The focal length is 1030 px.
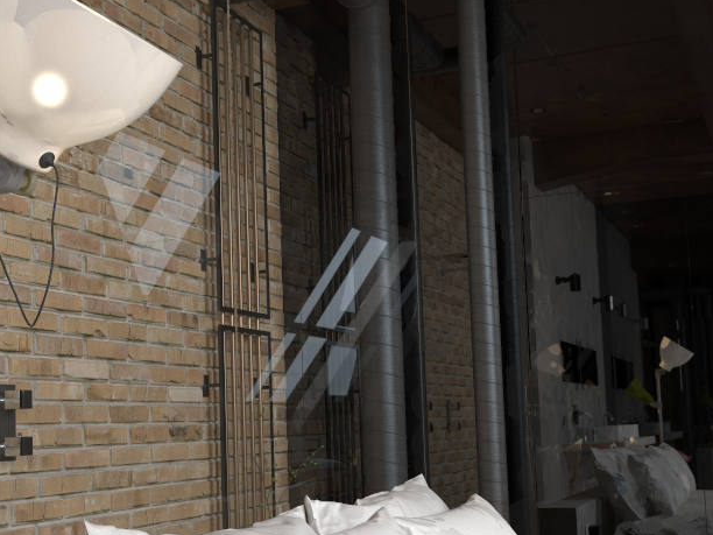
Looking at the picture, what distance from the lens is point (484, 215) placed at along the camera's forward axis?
4.64 meters

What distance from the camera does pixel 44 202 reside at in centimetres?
206

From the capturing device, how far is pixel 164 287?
2.41 m

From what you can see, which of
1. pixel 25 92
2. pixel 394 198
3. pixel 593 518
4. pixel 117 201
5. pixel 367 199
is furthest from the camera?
pixel 593 518

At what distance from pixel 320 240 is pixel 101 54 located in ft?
6.49

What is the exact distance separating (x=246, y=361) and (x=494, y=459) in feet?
6.72

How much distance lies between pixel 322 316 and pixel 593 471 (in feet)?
6.33

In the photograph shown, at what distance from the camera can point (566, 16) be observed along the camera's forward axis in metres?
4.86

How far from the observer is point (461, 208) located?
4.94 metres

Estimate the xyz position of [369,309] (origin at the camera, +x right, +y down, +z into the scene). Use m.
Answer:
(0.05, 0.14, 3.54)

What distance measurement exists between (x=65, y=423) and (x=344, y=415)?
1.34 meters

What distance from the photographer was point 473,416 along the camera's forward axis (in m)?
4.78

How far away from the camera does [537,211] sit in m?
4.79

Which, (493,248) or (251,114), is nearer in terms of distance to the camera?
(251,114)

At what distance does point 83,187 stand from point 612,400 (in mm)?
3007

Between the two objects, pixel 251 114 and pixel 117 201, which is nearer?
pixel 117 201

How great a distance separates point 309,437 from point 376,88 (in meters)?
1.41

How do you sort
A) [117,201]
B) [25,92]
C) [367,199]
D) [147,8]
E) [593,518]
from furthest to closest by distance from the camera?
1. [593,518]
2. [367,199]
3. [147,8]
4. [117,201]
5. [25,92]

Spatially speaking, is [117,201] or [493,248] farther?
[493,248]

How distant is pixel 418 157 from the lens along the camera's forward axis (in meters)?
5.06

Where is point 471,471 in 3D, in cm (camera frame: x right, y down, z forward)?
(53, 95, 475)

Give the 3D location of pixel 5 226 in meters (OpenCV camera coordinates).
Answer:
(-0.65, -0.07, 1.95)

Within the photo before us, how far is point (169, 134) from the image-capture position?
2497 millimetres
